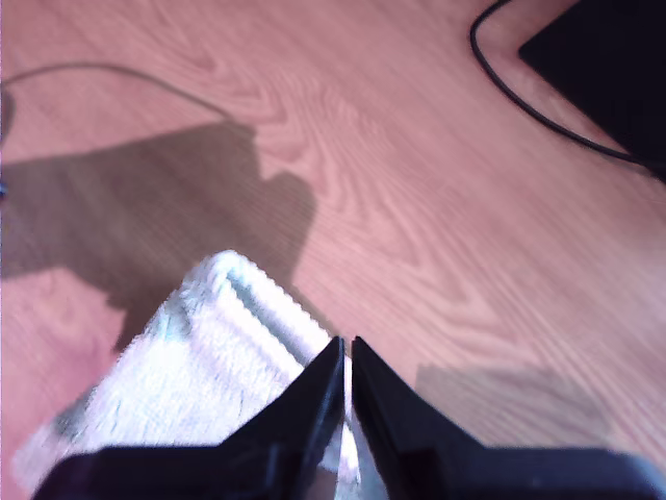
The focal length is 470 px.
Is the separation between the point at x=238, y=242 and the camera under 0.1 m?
no
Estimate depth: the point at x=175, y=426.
about 0.237 m
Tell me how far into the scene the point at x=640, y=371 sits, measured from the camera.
about 0.268 m
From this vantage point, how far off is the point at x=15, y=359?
about 0.255 m
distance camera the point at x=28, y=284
about 0.269 m
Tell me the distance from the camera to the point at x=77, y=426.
about 0.235 m
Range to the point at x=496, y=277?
about 0.283 m
